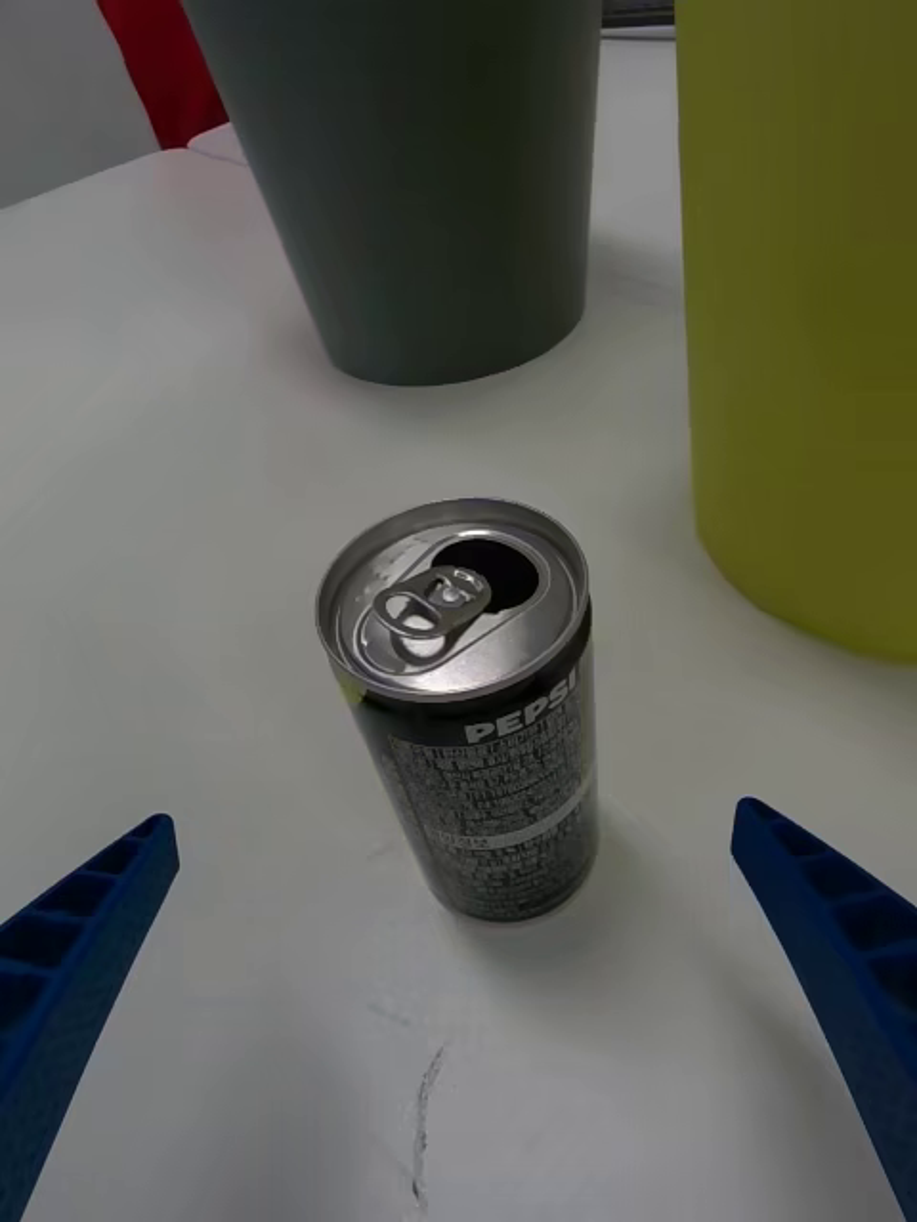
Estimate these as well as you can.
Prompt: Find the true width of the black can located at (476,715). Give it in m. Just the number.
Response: 0.048

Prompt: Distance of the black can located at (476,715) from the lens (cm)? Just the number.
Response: 12.8

